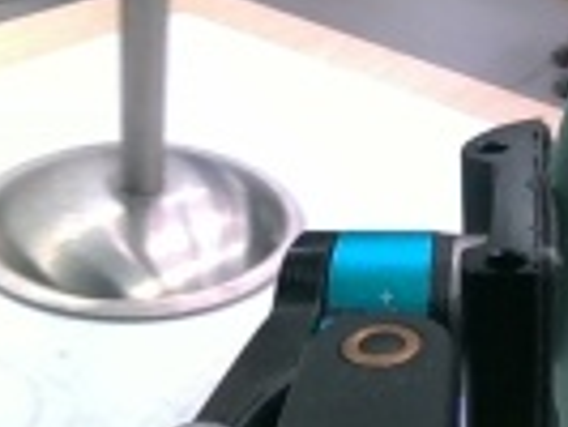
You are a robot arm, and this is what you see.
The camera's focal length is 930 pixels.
the point at (318,275) depth (from camera): 86 mm.
the point at (407,32) depth: 2487 mm.
the point at (510,241) compared to the point at (540,108), nearer: The point at (510,241).
the point at (360,283) distance from viewpoint: 84 mm.
depth order the point at (335,134) vs the point at (155,32) - farther: The point at (335,134).
measured distance the point at (407,32) to the point at (540,108): 1887 mm.
